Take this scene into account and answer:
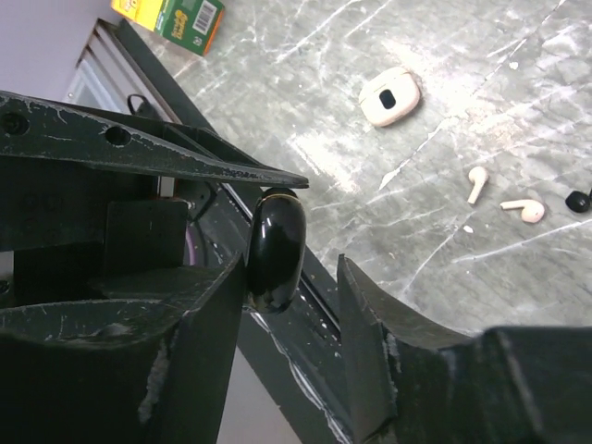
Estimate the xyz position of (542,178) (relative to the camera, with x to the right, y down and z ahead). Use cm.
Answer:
(19.5, -3.4, 29.3)

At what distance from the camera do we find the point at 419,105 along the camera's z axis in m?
0.342

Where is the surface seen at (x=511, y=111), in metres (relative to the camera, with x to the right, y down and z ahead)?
(0.176, -0.091, 0.304)

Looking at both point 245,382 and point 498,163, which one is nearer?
point 498,163

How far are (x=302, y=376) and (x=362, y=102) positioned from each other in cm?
29.8

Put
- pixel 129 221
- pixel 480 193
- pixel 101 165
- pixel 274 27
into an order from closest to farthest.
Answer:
1. pixel 101 165
2. pixel 129 221
3. pixel 480 193
4. pixel 274 27

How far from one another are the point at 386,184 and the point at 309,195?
0.087 meters

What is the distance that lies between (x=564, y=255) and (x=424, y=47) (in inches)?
8.62

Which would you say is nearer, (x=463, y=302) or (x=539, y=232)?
(x=539, y=232)

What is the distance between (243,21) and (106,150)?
376 millimetres

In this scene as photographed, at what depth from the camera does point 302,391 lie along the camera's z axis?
1.318ft

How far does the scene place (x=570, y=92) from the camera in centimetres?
28.3

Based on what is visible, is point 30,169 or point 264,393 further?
point 264,393

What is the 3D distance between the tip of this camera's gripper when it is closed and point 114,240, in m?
0.093

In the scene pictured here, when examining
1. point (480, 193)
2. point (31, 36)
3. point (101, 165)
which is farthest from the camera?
point (31, 36)

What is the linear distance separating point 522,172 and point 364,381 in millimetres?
289

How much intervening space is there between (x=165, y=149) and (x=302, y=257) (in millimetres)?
72

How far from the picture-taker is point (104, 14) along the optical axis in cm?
59.3

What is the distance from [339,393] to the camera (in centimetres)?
38.2

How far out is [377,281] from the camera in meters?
0.363

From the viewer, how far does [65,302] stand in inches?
5.91

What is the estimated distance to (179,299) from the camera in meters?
0.097

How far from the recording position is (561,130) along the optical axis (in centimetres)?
28.6

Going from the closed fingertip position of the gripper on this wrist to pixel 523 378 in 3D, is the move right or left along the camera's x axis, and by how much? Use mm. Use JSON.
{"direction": "right", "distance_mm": 24}

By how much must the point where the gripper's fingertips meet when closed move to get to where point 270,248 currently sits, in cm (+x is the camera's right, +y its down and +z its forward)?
(-0.7, -0.8, -0.9)

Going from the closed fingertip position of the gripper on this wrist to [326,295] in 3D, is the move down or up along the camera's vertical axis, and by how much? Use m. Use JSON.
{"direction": "down", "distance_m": 0.064}

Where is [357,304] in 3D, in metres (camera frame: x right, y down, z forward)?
(0.014, 0.022, 0.094)
